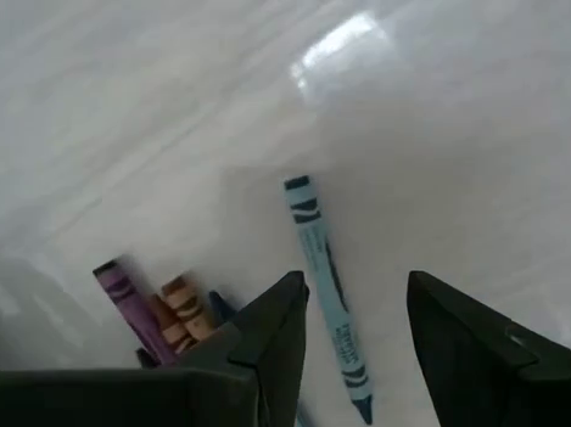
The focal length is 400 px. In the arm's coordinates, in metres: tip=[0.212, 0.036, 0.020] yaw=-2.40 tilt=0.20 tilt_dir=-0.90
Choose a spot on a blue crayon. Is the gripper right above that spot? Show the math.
Blue crayon: pixel (329, 296)
Where the gripper would land: (348, 264)
Error right in the picture ≈ -0.007 m
Error up in the picture ≈ -0.011 m
Picture right, in the arm's axes = (cos(yaw), sin(yaw)) = (cos(-2.40), sin(-2.40)) = (-0.737, -0.675)
Picture up, in the arm's axes = (-sin(yaw), cos(yaw)) = (0.675, -0.737)
Move = error right * picture right + error up * picture up = -0.007 * (-0.737, -0.675) + (-0.011) * (0.675, -0.737) = (-0.002, 0.013) m
Goal = tip + move = (0.212, 0.036) + (-0.002, 0.013) = (0.210, 0.049) m
Length of the move = sqrt((-0.002)^2 + 0.013^2) = 0.013 m
Lined up (within 0.02 m)? 0.013 < 0.02, so yes
